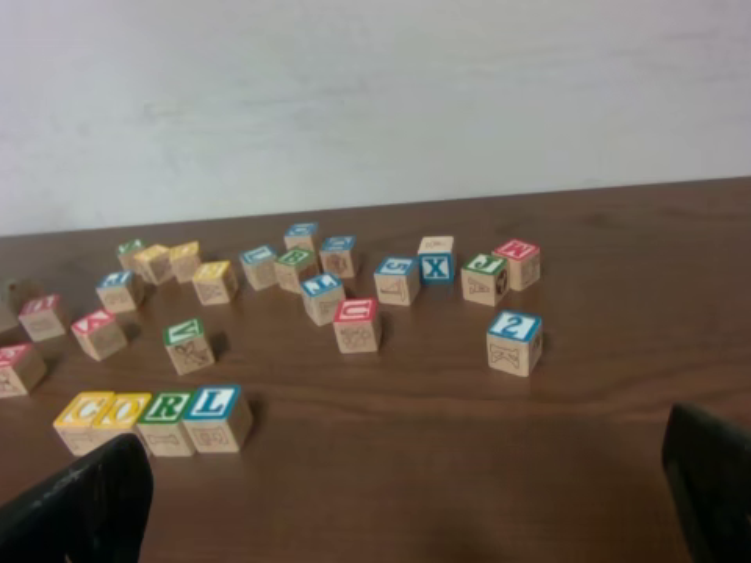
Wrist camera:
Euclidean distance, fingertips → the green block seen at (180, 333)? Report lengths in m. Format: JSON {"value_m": 0.342}
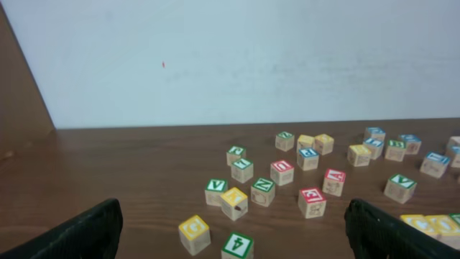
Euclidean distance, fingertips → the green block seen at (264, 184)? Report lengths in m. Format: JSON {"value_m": 0.285}
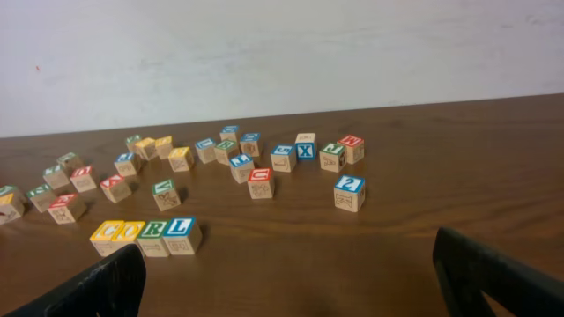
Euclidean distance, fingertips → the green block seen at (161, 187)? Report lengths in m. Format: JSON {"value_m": 0.341}
